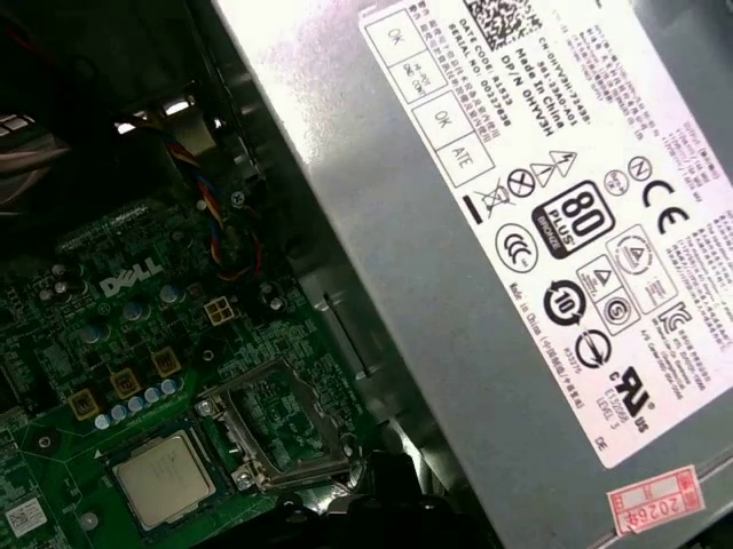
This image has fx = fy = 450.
Query: What distance is the spot at pixel x=704, y=466 from the camera at?
[a] 15 mm
[b] 7 mm
[c] 69 mm
[d] 32 mm
Result: c
Query: is the spot at pixel x=156, y=444 closer than 500 mm to the camera
[a] No
[b] Yes
Result: b
Query: So how far is the spot at pixel x=255, y=76 from the power supply seen at x=515, y=229?
[a] 21 mm
[b] 10 mm
[c] 45 mm
Result: c
